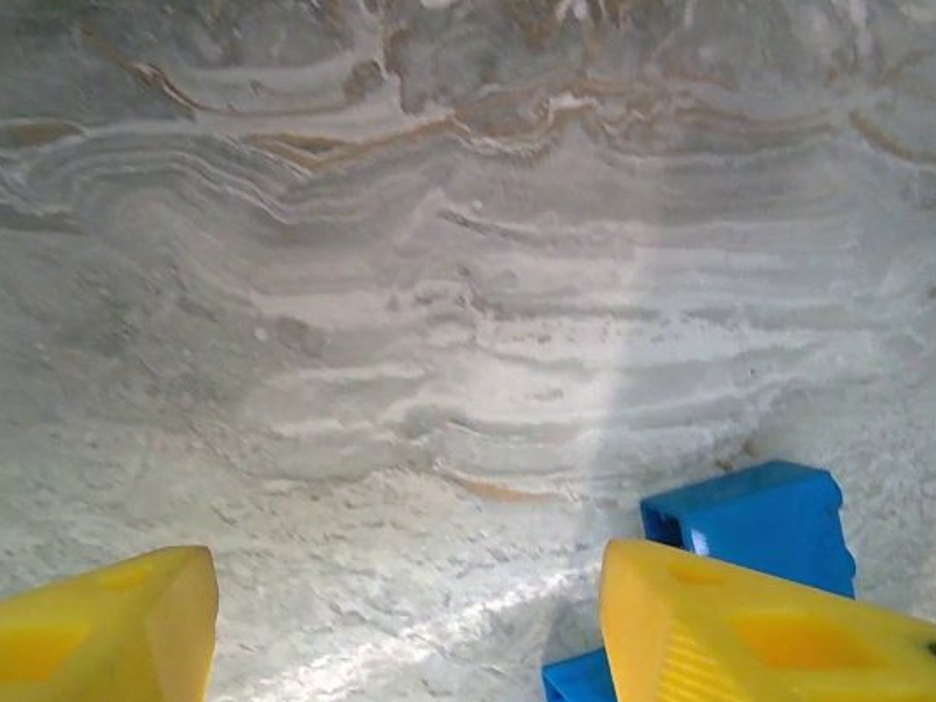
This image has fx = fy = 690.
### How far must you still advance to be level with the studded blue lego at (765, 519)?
4.4 cm

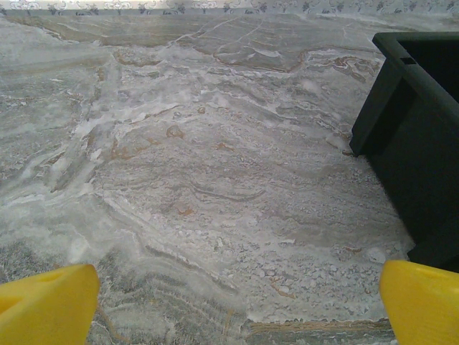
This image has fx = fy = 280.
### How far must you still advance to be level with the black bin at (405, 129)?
9.5 cm

